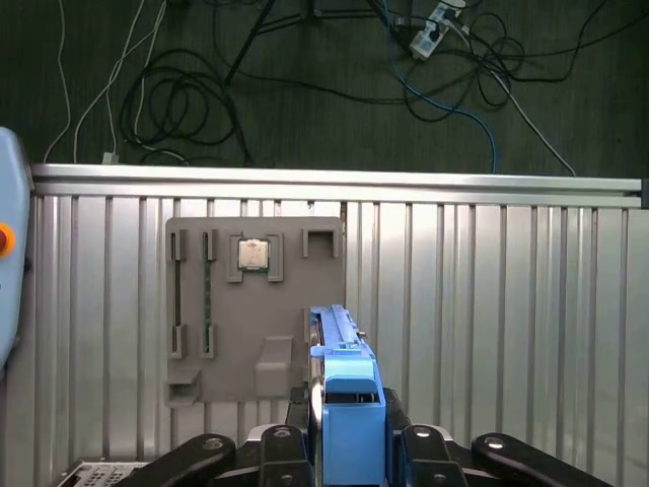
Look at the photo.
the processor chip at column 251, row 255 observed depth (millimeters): 461
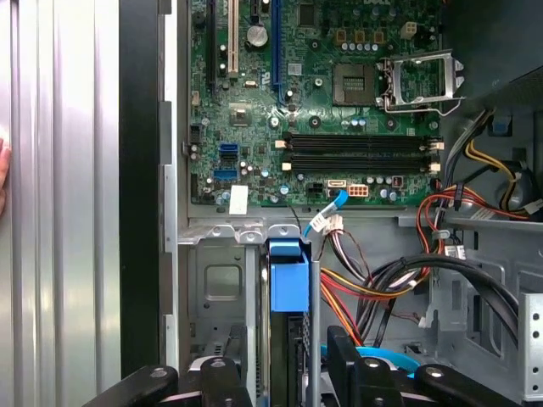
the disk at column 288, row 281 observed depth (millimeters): 183
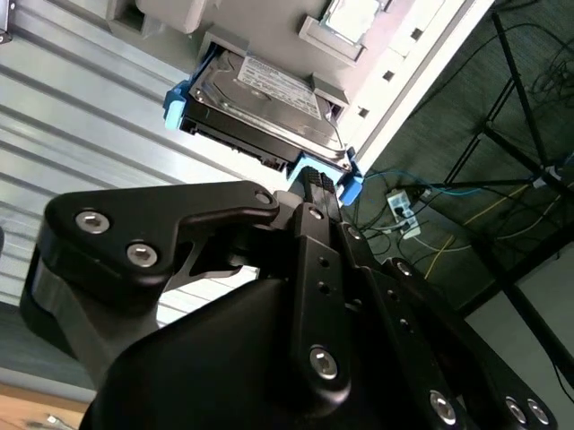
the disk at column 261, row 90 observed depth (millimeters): 228
